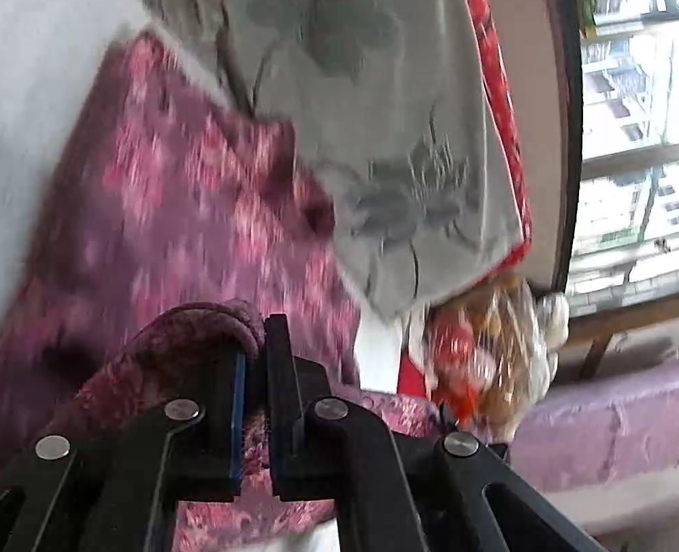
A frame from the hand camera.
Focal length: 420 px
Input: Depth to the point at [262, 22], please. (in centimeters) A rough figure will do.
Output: 29
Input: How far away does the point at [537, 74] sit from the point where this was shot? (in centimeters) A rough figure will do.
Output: 69
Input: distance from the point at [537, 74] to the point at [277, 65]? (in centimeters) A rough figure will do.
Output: 63
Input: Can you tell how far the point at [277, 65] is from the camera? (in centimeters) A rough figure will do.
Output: 32
